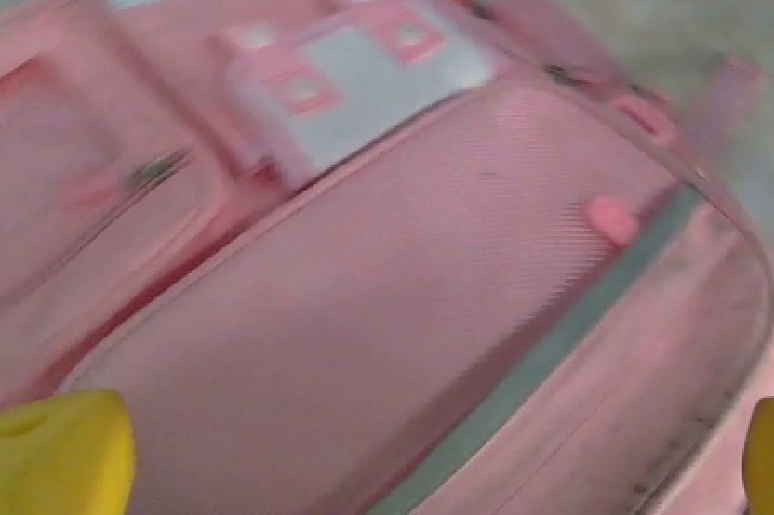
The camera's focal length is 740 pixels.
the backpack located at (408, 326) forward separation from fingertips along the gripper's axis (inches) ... 4.5
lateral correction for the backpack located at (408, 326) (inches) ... left by 0.4
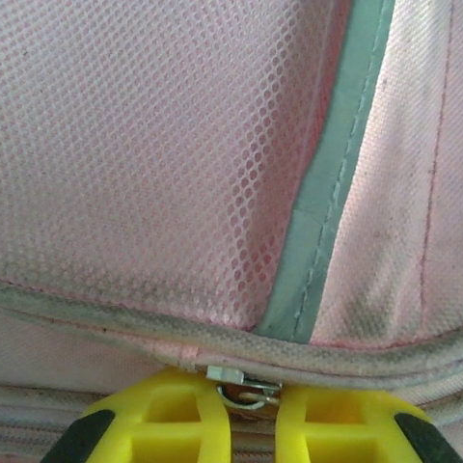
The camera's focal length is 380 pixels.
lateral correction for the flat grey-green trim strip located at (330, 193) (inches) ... right by 0.5
